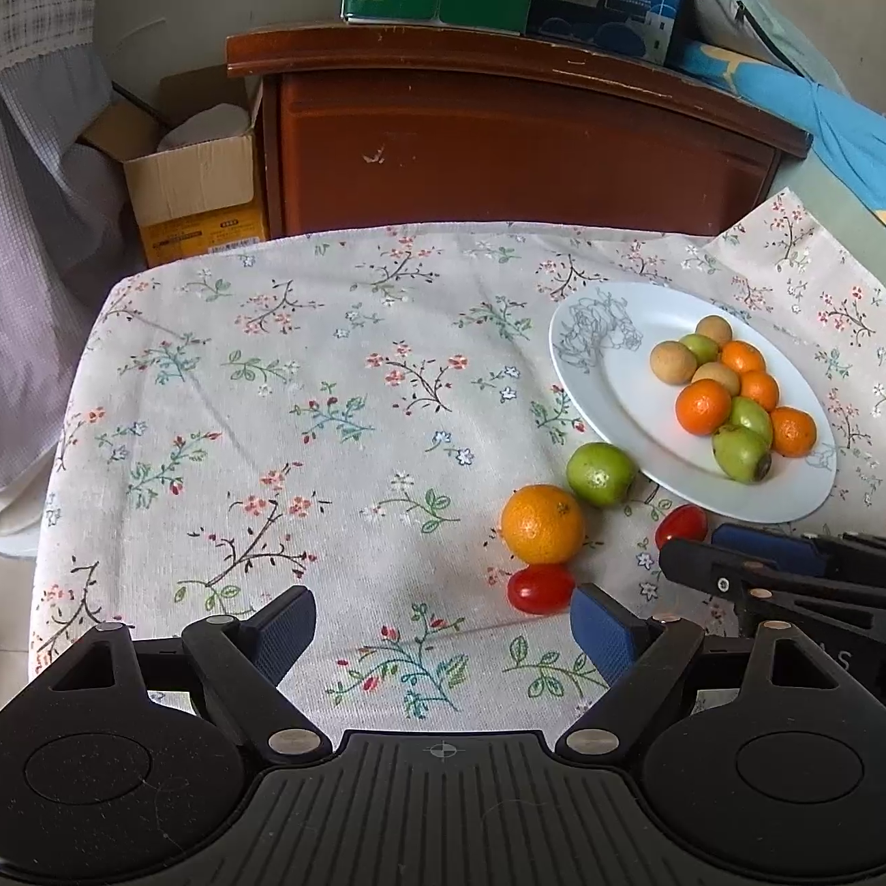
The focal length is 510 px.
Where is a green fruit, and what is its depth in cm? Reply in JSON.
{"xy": [600, 471], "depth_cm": 21.8}
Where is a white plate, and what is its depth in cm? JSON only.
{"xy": [604, 337], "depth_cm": 30.6}
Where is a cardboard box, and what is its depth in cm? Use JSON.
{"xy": [195, 198], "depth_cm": 38.4}
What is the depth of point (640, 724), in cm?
6.2
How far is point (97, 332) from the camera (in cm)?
27.2
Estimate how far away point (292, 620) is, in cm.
12.1
